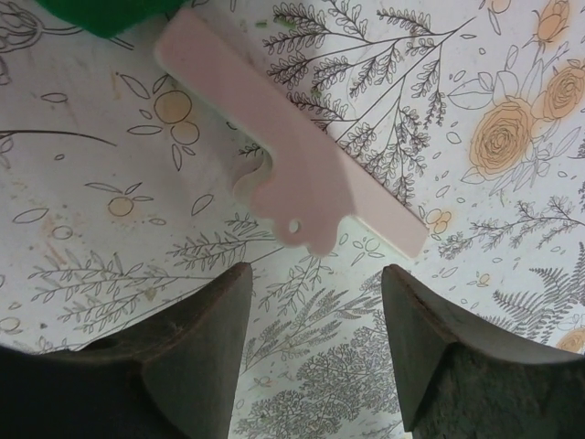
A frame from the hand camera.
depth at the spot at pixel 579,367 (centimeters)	4
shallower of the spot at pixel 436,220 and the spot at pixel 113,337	spot at pixel 113,337
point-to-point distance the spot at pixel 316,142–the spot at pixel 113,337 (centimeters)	10
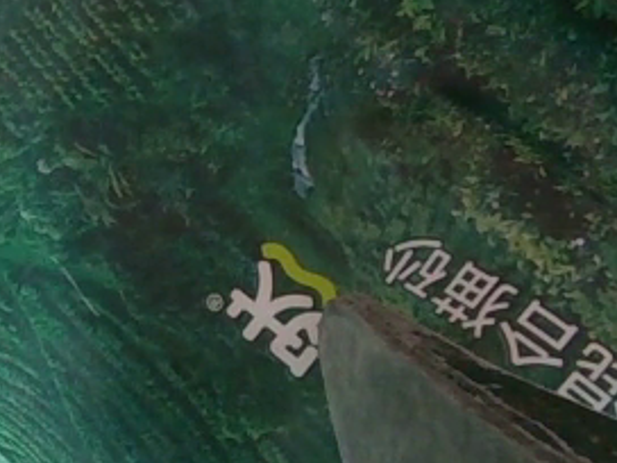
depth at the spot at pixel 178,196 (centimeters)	16
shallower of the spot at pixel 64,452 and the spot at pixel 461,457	spot at pixel 461,457
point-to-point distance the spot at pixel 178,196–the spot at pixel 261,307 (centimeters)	2
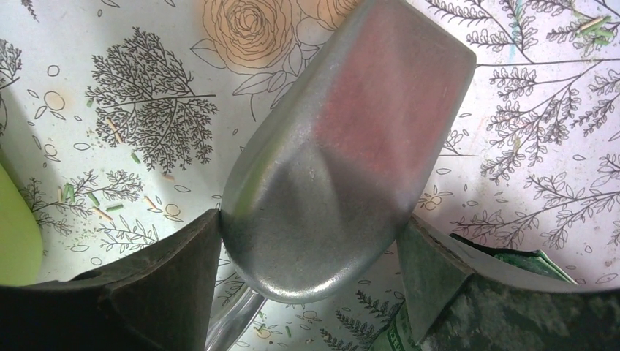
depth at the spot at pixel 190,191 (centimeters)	16
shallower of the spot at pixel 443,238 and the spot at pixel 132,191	spot at pixel 443,238
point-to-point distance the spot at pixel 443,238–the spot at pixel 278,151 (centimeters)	7
